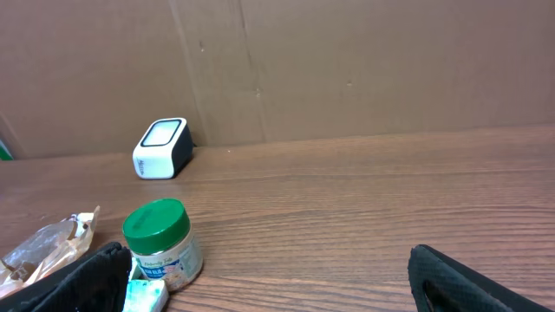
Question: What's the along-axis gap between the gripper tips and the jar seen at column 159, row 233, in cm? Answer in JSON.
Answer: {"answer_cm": 14.9}

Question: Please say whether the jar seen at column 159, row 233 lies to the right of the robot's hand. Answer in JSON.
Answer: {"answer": false}

